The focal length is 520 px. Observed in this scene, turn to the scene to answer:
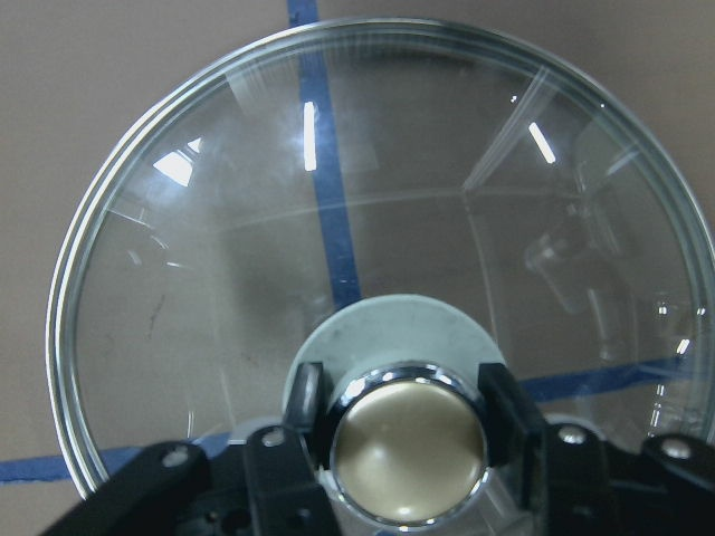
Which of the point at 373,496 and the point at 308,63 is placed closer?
the point at 373,496

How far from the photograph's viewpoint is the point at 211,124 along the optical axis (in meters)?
0.180

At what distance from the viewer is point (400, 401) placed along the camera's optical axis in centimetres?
12.4

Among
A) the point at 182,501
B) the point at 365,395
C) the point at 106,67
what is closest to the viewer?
the point at 182,501

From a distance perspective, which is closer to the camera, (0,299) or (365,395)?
(365,395)

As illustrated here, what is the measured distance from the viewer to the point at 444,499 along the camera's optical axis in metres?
0.125

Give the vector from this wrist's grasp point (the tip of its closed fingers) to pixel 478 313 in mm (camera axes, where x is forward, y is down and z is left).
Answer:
(35, -21, -30)

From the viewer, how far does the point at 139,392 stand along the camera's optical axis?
0.192 m

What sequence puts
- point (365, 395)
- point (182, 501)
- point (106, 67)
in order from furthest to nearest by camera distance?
point (106, 67), point (365, 395), point (182, 501)

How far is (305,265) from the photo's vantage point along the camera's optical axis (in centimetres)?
18.9

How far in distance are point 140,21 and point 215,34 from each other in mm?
25

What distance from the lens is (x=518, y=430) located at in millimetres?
117

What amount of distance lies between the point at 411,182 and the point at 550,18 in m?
0.074

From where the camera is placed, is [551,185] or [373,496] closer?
[373,496]

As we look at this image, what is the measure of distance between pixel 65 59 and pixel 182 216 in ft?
0.212

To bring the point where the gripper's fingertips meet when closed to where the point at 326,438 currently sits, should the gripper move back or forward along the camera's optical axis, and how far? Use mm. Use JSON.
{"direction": "back", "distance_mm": 31}

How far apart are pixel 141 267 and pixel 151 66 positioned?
6.9cm

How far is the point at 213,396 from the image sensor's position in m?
0.194

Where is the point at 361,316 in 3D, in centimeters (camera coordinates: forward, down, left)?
(14.8, 1.4, 0.1)

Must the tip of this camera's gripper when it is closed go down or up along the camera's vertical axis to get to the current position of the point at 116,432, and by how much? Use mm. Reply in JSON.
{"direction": "down", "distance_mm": 23}

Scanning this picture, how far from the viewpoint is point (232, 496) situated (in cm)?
10.0

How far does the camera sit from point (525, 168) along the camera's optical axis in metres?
0.188

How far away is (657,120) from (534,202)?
53 millimetres

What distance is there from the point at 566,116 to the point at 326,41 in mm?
88

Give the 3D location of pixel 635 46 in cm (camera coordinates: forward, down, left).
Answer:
(18.4, -7.8, -9.5)

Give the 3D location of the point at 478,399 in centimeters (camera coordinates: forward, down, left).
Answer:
(12.9, 3.3, -2.8)

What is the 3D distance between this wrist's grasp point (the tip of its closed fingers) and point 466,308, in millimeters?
49
